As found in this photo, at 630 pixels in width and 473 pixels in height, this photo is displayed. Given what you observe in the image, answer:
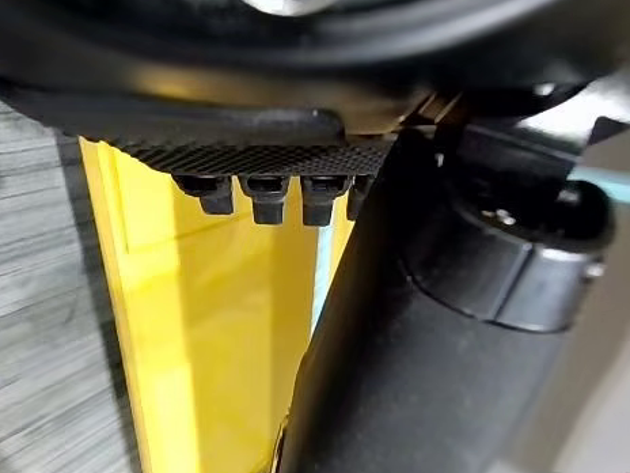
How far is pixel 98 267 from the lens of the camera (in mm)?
682

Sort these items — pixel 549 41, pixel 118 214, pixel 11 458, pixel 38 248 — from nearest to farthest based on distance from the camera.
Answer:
1. pixel 549 41
2. pixel 118 214
3. pixel 38 248
4. pixel 11 458

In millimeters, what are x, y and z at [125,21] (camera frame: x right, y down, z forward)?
(-23, -26, 50)

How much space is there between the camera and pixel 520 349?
7.0 cm

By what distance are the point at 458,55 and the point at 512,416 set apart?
0.206 feet

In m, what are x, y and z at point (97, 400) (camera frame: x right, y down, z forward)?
(-0.413, 0.311, 0.760)

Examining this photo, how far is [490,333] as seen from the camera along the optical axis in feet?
0.224

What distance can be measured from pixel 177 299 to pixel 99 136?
0.595 m

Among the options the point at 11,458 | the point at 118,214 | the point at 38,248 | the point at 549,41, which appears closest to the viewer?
the point at 549,41

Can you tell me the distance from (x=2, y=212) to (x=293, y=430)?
640mm

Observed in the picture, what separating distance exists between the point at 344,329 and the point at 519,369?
3.1 centimetres

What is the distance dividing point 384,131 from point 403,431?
55 millimetres

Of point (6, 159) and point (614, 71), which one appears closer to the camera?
point (614, 71)

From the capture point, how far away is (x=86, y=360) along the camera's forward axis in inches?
28.32

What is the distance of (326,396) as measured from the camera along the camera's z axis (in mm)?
81

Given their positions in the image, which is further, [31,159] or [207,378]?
[207,378]

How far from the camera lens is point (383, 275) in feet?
0.234

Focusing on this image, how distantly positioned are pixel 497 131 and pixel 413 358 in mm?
40

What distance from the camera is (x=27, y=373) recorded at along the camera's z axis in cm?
65.3

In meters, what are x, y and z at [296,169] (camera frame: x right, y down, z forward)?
(-0.005, -0.018, 0.111)

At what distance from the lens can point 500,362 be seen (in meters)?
0.070

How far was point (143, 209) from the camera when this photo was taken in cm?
53.2

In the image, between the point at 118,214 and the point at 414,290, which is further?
the point at 118,214
